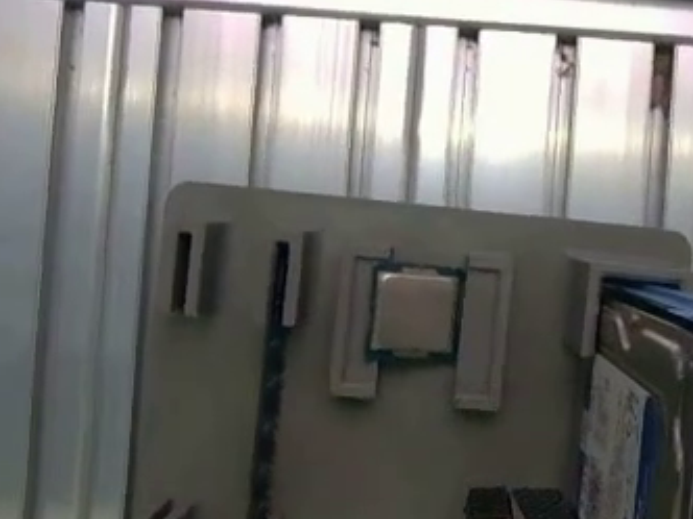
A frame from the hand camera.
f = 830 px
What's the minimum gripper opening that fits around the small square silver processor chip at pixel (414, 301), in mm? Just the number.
30
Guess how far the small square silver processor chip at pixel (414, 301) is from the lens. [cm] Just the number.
31.6
